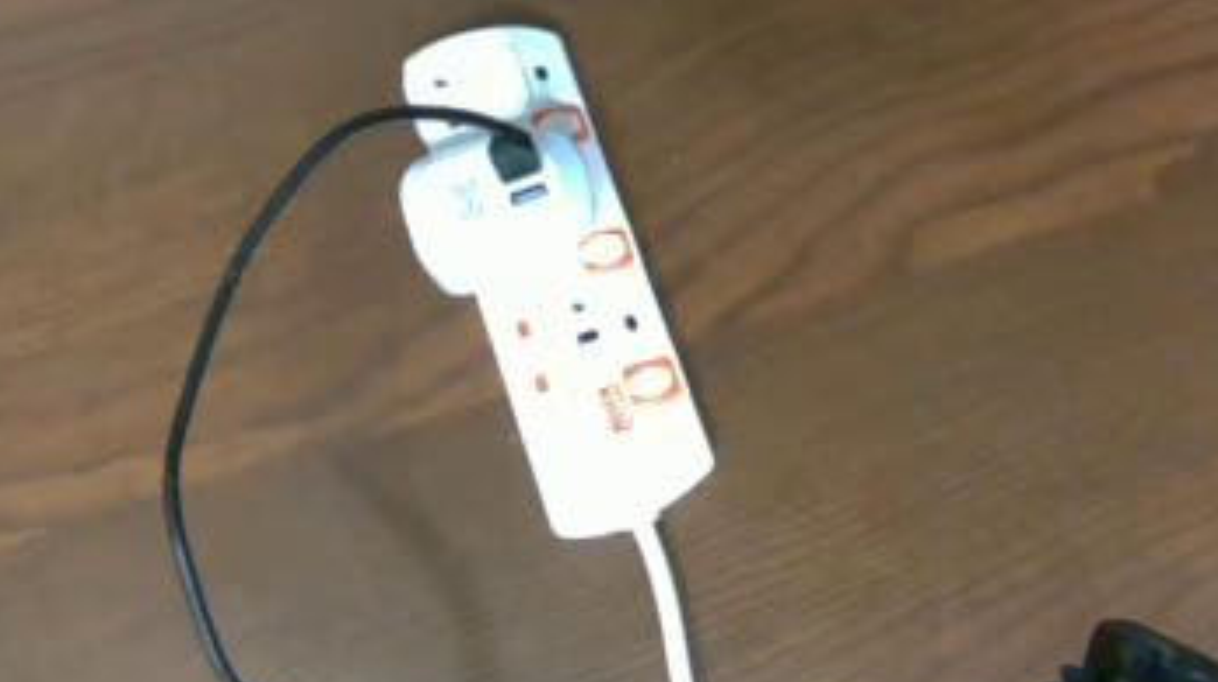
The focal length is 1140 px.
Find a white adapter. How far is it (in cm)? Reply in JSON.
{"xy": [523, 239], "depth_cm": 41.1}
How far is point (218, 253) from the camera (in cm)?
48.4
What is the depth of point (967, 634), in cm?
41.9
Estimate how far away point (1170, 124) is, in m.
0.450
